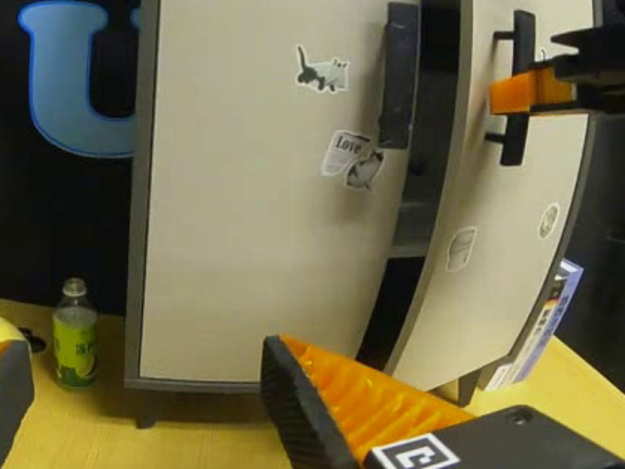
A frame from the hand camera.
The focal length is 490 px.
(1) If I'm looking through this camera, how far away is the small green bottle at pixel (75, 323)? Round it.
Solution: 59cm
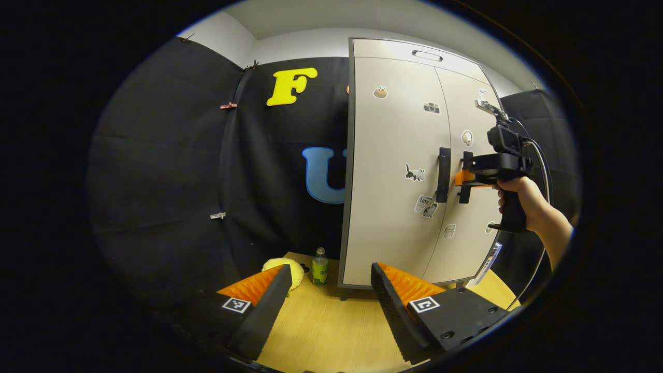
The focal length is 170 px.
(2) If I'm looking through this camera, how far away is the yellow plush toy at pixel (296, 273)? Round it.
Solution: 59cm
